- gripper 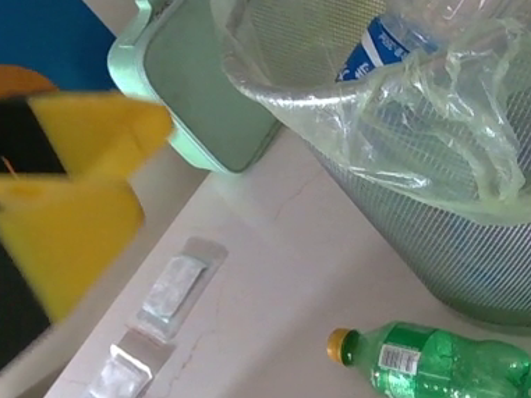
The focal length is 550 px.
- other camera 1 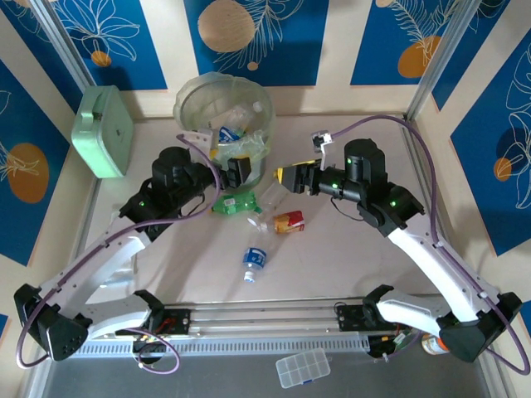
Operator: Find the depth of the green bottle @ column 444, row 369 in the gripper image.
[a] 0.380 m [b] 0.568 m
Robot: [a] 0.380 m
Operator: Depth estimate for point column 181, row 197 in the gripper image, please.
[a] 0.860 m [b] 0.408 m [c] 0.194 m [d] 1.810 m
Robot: [a] 0.860 m
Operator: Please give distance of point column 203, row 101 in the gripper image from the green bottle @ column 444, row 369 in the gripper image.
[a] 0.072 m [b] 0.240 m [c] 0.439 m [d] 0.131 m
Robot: [c] 0.439 m
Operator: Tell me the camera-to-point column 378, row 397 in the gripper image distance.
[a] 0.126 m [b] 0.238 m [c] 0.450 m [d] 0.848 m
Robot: [c] 0.450 m
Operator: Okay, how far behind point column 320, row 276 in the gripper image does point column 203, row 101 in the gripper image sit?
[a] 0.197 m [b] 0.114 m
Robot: [b] 0.114 m
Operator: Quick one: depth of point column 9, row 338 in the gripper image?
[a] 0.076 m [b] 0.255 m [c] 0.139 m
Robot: [c] 0.139 m
